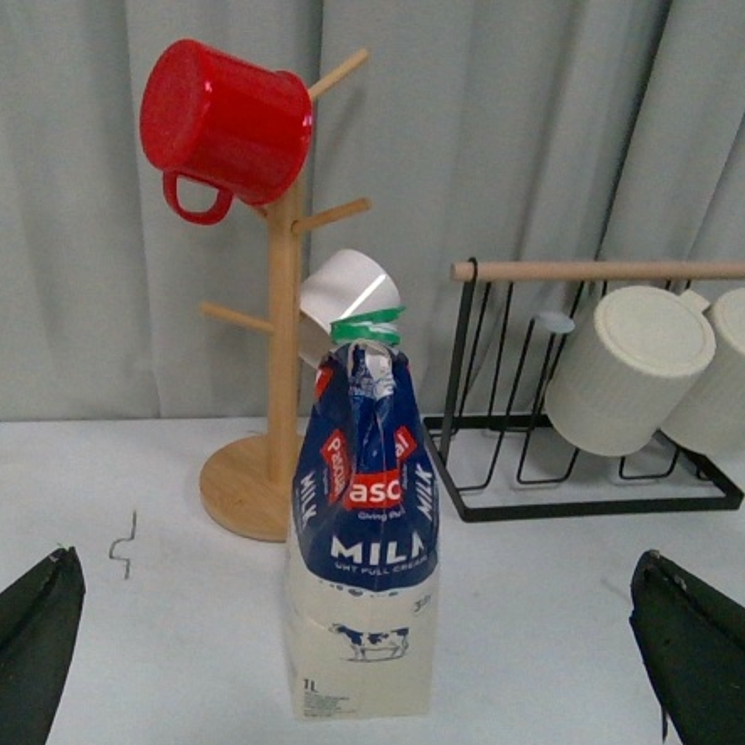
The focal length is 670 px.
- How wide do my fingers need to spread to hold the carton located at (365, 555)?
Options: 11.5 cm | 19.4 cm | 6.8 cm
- 6.8 cm
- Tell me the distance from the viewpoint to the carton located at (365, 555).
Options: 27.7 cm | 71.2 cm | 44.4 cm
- 27.7 cm
